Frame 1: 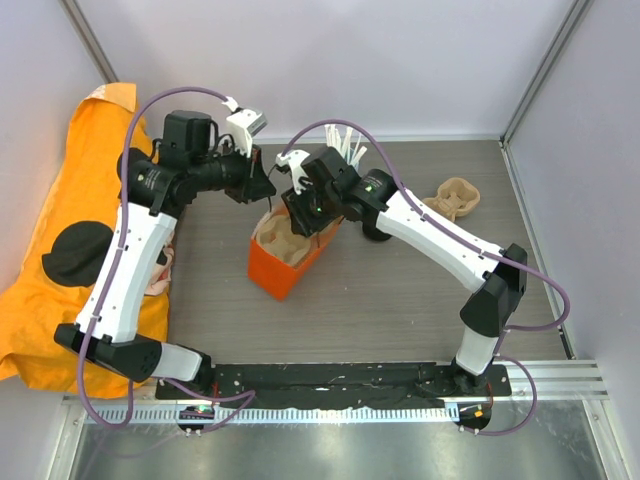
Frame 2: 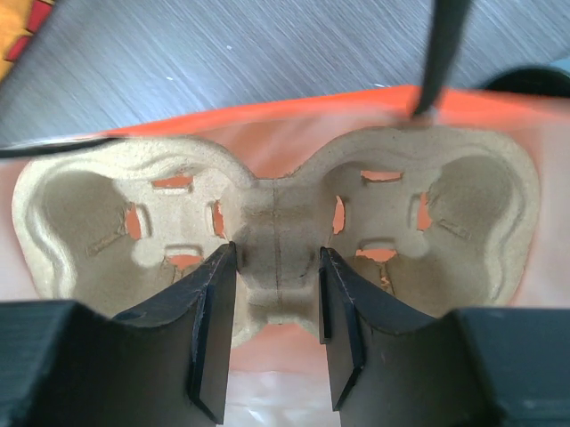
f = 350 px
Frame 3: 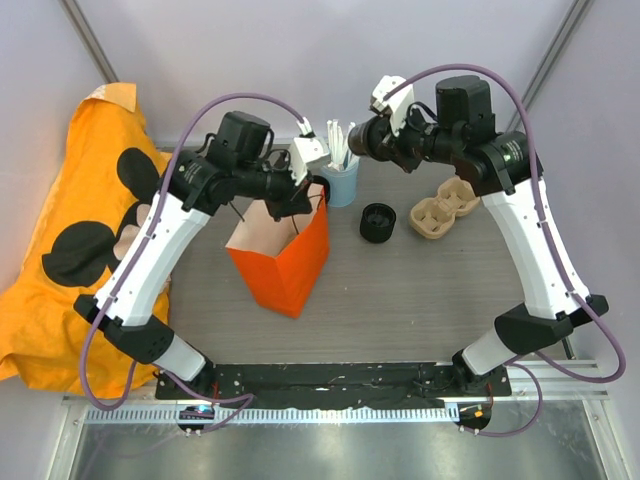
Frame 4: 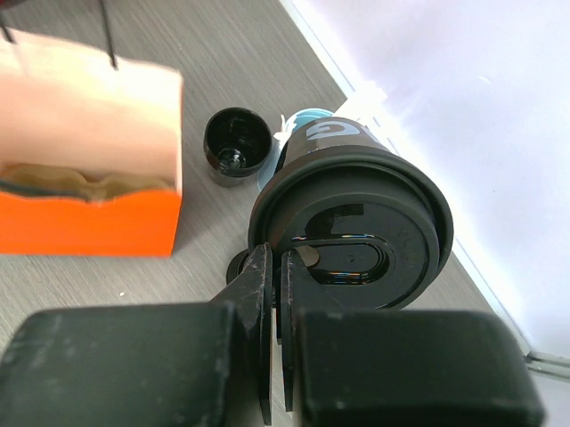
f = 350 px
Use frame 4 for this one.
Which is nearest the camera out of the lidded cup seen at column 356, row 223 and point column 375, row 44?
The lidded cup seen at column 356, row 223
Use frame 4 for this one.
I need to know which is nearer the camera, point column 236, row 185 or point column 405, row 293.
Point column 405, row 293
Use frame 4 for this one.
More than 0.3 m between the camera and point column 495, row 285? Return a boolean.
True
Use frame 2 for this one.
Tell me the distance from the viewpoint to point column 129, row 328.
0.045 m
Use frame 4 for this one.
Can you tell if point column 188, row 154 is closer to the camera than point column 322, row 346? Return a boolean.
False
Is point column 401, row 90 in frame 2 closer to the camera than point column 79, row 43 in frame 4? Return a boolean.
True
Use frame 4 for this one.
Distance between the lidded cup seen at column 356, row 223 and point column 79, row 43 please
0.610 m
